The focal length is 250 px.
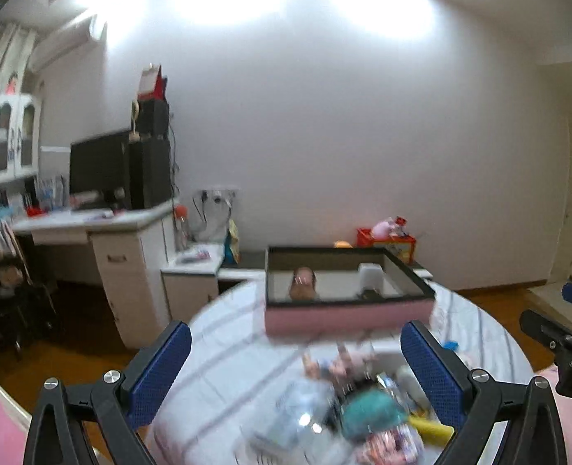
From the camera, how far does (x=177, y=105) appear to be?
129.7 centimetres

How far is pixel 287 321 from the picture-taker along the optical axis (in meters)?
0.350

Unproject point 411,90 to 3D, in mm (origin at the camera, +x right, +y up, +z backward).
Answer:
(805, 942, -1323)

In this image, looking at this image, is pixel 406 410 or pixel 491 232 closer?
pixel 406 410

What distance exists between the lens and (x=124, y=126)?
4.281ft

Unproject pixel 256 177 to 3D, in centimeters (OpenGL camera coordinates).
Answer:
(-17.0, 32.0, -144.8)

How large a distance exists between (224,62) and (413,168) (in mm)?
1350

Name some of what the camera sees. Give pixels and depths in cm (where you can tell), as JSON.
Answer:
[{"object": "white desk", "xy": [94, 241], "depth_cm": 93.9}, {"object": "table", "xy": [218, 347], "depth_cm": 31.4}, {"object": "copper tin", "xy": [304, 287], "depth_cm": 42.0}, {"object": "pink box", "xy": [347, 321], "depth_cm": 35.7}, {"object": "clear plastic bottle", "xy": [299, 414]}, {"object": "white charger", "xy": [371, 277], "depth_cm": 45.5}]

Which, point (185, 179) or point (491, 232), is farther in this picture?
point (491, 232)

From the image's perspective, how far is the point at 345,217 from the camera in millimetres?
1535

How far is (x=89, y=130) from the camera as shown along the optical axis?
1.288 meters

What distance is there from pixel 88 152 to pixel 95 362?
1.234 metres

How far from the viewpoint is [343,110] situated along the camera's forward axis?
135.7 centimetres

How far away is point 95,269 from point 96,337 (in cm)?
65.8

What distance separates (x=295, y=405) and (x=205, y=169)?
140.2cm

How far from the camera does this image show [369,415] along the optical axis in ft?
0.600

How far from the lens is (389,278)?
530 mm
